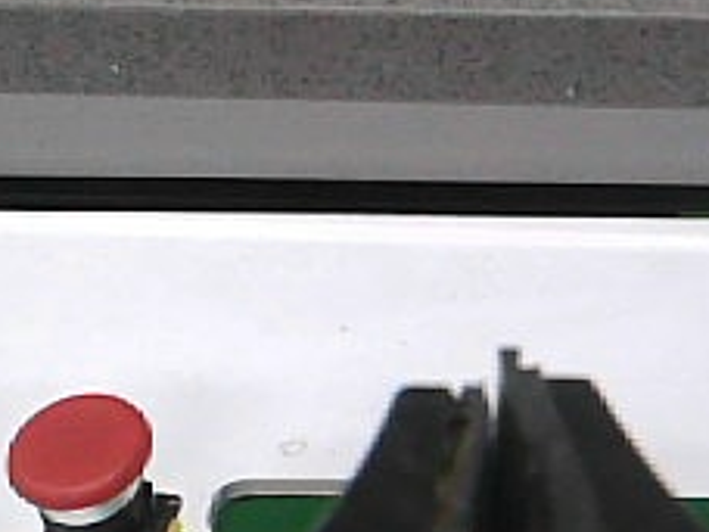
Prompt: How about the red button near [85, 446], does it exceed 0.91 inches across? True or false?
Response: True

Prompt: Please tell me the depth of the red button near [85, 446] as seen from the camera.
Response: 16 inches

